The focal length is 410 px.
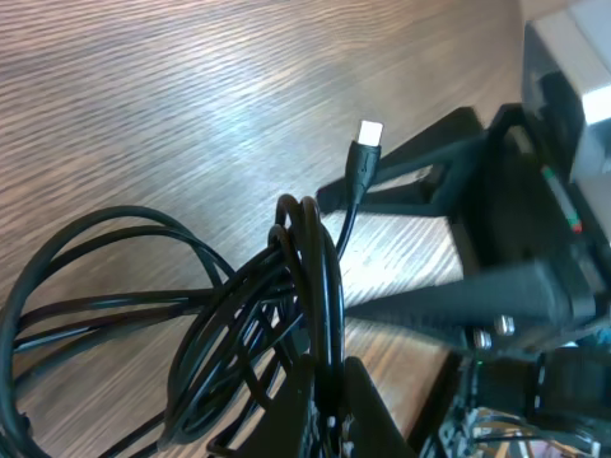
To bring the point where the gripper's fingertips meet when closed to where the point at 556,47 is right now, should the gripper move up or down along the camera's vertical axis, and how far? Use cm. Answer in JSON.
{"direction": "up", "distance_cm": 8.7}

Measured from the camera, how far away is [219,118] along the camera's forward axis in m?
0.25

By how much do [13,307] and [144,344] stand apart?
0.06 m

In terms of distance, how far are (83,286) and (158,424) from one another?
0.261ft

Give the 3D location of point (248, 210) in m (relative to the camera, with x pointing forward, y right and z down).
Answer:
(0.262, -0.035, -0.012)

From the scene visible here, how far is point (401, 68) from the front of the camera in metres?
0.39

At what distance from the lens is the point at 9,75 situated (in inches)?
6.86

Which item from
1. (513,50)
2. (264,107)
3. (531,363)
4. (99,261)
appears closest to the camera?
(99,261)

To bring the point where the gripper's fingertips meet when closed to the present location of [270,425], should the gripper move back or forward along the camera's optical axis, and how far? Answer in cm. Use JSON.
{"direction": "back", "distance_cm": 3.3}

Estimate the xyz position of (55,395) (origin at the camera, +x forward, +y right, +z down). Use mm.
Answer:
(185, -109, 72)

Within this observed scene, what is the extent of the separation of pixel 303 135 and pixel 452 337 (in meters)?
0.18

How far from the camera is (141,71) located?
213 millimetres

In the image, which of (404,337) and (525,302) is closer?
(525,302)

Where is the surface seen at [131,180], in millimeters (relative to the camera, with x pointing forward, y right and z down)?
(209, -85, -24)

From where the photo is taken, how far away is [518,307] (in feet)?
0.45

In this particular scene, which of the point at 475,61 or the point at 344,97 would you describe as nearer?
the point at 344,97

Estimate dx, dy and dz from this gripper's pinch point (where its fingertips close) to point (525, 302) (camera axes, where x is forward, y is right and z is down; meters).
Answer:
(0.043, 0.071, -0.009)

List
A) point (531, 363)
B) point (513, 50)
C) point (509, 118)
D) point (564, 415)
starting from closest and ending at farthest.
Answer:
1. point (509, 118)
2. point (564, 415)
3. point (531, 363)
4. point (513, 50)

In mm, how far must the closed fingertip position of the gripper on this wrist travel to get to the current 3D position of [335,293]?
19

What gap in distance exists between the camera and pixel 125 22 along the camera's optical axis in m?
0.21

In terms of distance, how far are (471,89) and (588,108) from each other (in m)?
0.46

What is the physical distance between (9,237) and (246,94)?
148 mm

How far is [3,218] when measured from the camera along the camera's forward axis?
0.17 meters

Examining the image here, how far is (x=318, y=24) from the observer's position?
30.9cm

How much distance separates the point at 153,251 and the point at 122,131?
0.199 ft

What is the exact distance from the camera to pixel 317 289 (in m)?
0.10
